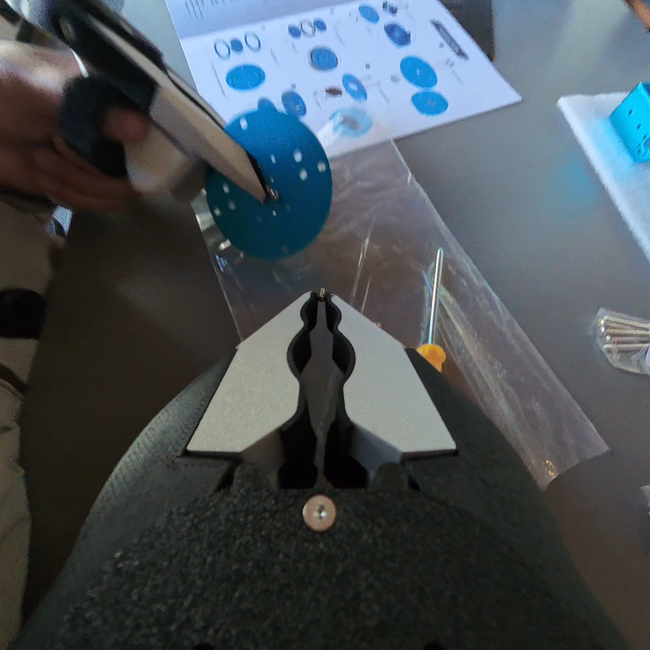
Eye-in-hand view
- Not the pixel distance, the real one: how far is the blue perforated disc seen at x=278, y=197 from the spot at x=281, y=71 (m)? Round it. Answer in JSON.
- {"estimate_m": 0.21}
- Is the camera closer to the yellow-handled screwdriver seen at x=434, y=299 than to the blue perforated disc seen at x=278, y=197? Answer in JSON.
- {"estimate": false}
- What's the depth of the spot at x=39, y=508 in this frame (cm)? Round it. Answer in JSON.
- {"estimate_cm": 15}
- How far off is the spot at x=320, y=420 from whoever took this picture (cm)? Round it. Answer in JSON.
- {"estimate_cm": 17}
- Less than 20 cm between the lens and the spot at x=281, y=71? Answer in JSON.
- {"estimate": false}
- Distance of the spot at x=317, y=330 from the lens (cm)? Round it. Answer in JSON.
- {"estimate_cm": 19}
